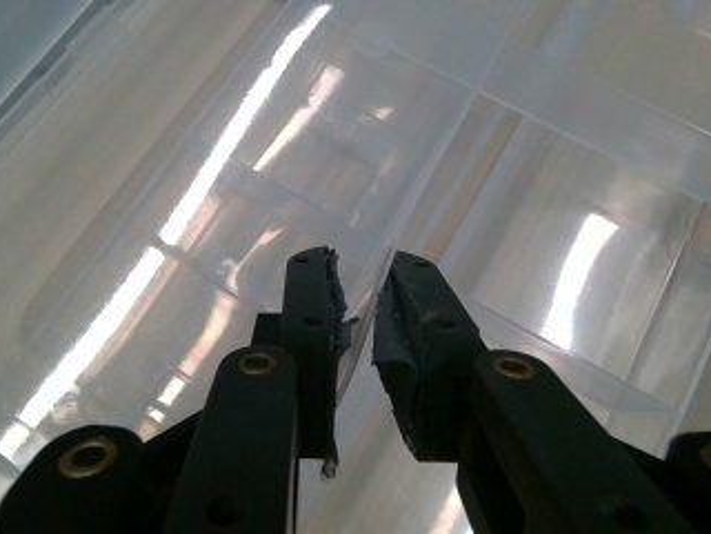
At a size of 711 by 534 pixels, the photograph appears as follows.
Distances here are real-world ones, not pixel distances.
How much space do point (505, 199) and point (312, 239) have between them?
4.64 inches

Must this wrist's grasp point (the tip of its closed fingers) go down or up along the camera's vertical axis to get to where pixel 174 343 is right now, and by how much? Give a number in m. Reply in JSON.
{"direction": "down", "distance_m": 0.034}

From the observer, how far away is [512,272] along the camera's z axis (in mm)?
282

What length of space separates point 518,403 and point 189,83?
0.30m

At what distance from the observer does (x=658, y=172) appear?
12.01 inches

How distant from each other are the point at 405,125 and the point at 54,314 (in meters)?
0.23

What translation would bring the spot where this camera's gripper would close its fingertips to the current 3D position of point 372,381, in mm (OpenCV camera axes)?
(8, 54, 147)

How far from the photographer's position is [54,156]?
278 mm

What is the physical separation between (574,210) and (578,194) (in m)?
0.01

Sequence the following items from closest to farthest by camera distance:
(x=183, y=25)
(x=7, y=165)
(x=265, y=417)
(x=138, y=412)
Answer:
1. (x=265, y=417)
2. (x=138, y=412)
3. (x=7, y=165)
4. (x=183, y=25)

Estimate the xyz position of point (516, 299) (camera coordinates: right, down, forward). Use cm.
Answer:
(9.0, 1.8, 27.8)

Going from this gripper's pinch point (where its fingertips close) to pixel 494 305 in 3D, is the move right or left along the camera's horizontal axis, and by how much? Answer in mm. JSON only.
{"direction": "right", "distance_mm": 76}

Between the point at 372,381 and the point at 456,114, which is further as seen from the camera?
the point at 456,114

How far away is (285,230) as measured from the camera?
0.910ft

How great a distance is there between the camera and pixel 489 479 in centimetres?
7.2

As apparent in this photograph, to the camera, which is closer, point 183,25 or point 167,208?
point 167,208

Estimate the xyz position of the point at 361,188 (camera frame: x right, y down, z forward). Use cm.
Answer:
(0.3, -4.7, 28.8)

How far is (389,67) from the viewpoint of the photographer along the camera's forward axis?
0.31 m

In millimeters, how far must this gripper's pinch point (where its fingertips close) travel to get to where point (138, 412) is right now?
189

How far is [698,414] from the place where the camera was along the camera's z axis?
0.27 metres

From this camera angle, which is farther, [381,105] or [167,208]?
[381,105]

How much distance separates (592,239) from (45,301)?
1.029 feet

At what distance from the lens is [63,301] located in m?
0.26

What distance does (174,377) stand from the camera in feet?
0.83

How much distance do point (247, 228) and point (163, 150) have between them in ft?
0.24

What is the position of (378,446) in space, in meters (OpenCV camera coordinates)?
(0.012, 0.093, 0.253)

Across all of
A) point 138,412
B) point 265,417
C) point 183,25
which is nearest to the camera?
point 265,417
